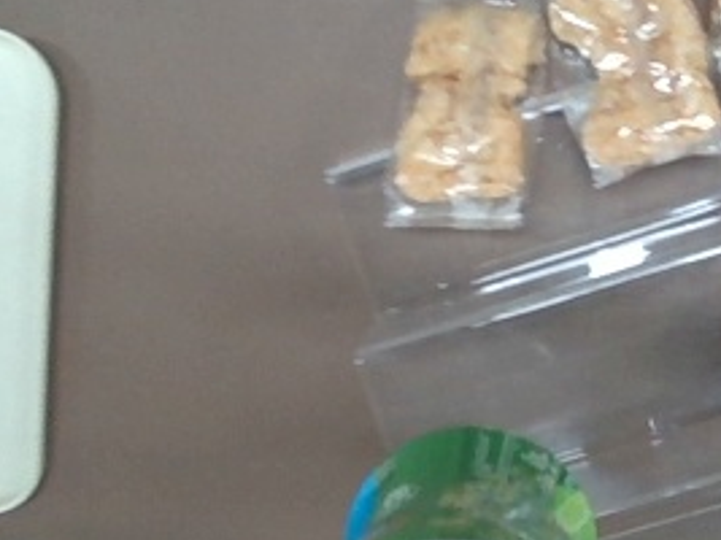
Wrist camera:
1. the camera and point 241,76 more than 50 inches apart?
No
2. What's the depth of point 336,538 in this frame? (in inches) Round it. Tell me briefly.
Depth: 23 inches.
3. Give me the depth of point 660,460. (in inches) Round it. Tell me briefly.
I'd estimate 21 inches.
